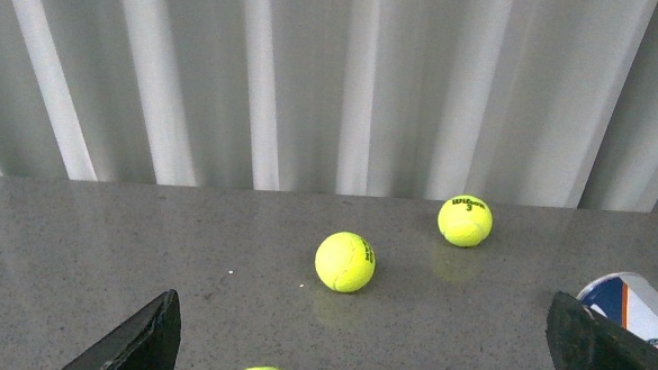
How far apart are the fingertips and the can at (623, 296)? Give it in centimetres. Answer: 35.6
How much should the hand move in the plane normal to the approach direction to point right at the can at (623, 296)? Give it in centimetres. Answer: 24.0 right / 16.9 down
